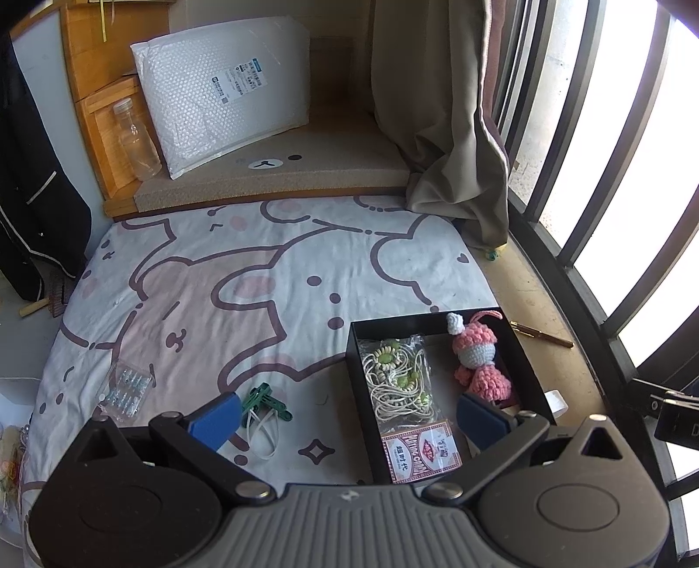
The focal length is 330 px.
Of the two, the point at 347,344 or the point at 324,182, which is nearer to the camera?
the point at 347,344

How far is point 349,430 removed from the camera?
353mm

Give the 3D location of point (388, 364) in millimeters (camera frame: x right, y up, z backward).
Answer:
(42, -52, -372)

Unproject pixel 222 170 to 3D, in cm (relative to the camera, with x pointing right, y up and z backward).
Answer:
(-25.1, 28.9, -56.9)

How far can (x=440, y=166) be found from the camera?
1.915ft

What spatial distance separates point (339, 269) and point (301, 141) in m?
0.366

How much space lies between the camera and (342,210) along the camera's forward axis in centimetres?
60.0

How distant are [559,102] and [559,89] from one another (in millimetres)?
27

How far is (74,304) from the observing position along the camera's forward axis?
417 millimetres

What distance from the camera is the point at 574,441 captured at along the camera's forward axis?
0.070 m

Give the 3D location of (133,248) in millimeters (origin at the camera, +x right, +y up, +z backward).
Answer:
(-394, 127, -500)

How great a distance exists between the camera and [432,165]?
0.590 m

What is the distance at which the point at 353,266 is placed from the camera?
0.513 meters

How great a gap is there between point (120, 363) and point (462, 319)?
1.416ft

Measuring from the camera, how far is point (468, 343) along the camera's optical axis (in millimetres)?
369

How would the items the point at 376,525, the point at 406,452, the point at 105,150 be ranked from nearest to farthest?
the point at 376,525, the point at 406,452, the point at 105,150

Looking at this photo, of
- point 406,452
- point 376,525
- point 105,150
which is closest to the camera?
point 376,525

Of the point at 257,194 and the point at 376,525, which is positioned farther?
the point at 257,194

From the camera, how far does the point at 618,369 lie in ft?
1.150

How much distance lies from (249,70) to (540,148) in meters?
0.628

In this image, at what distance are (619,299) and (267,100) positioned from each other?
79.3 cm

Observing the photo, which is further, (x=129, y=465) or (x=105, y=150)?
(x=105, y=150)

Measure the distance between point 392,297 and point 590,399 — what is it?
0.370 metres
